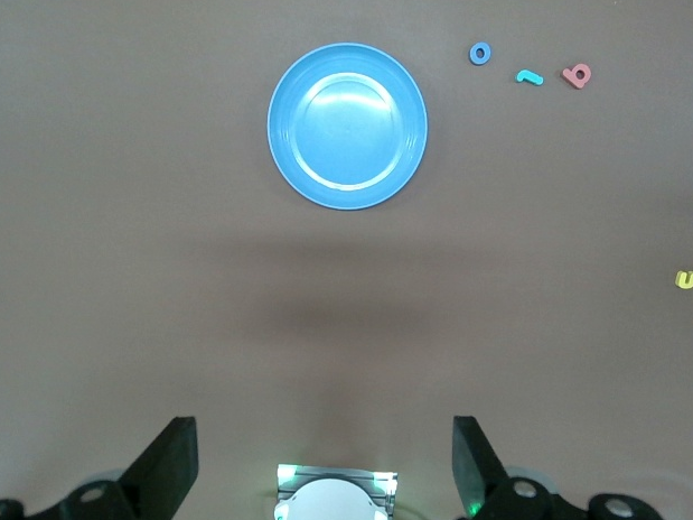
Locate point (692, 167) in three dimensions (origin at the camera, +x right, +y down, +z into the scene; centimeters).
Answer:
(45.7, -12.2, 56.0)

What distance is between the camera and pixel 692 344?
0.63m

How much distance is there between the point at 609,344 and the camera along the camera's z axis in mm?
631

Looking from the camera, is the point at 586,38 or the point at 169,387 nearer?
the point at 586,38

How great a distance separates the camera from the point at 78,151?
575 millimetres

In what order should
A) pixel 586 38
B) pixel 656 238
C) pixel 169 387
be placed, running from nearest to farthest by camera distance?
pixel 586 38, pixel 656 238, pixel 169 387

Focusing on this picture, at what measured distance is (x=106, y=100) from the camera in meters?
0.56

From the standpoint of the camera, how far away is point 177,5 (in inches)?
20.64

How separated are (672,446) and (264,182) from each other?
29.54 inches

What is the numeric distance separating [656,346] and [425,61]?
53.0 cm

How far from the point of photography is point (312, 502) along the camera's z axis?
0.67m

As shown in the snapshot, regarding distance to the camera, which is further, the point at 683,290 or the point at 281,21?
the point at 683,290

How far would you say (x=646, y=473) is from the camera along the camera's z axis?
69.0 cm

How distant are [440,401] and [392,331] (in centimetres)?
14.1

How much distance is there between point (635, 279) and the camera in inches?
23.75

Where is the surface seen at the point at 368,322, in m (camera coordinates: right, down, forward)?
(0.033, 0.090, 0.630)

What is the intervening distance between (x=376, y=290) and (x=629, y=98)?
41.0cm
